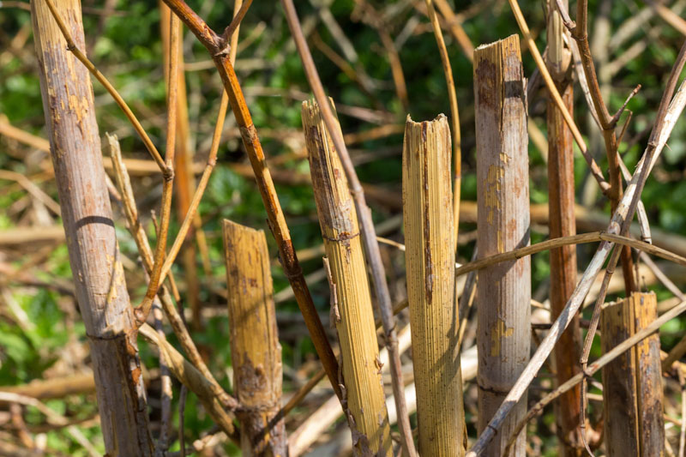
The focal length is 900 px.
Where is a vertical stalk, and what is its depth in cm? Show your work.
Position in the image: (348, 289)
Opposite edges: (312, 101), (376, 453)
Span in the image = √((376 − 312)² + (453 − 101)²) = 358 px
True span ≈ 16.2 cm
Depth = focal length × true span / span in the image = 900 × 16.2 / 358 = 40.7 cm
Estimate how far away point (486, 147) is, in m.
0.422
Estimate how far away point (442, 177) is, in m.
0.397
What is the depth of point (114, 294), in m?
0.446
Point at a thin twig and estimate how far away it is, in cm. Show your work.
Position in the image: (170, 164)
Opposite edges: (139, 326), (177, 17)
Span in the image = √((177 − 139)² + (326 − 17)²) = 311 px
True span ≈ 14.9 cm
Depth = focal length × true span / span in the image = 900 × 14.9 / 311 = 43.1 cm
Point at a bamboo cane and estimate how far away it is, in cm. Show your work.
Position in the image: (502, 231)
Opposite edges: (502, 42), (502, 450)
Span in the image = 450 − 42 = 408 px
True span ≈ 19.4 cm
Depth = focal length × true span / span in the image = 900 × 19.4 / 408 = 42.8 cm
